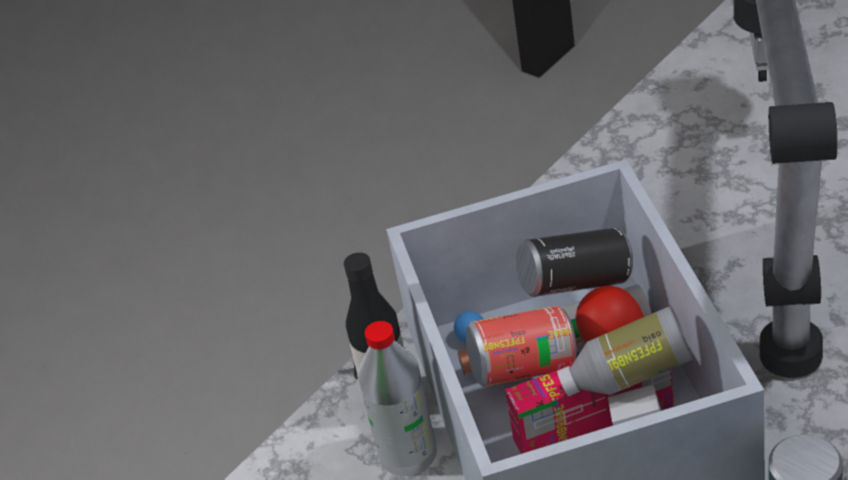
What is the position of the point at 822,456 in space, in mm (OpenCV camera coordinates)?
(405, 220, 1638)

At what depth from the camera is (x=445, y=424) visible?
1875 mm

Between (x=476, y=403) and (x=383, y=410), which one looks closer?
(x=383, y=410)

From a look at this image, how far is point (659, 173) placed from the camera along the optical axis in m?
2.16

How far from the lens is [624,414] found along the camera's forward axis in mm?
1738

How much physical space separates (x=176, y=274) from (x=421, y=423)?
4.768ft

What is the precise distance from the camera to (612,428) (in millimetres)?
1628

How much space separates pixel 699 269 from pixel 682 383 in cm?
19.5

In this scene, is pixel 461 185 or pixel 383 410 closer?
pixel 383 410

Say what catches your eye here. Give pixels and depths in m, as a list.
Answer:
- can (574, 262): 1.827 m

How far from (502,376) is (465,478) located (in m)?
0.13

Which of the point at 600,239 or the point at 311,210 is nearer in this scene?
the point at 600,239

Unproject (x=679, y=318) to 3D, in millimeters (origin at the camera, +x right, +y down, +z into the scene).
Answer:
(292, 90, 1844)

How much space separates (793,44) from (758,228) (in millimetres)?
438

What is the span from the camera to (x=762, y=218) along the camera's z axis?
2.07 m

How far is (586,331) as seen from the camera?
1836 mm

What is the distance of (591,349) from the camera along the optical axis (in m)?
1.74

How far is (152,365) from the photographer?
2.99 m
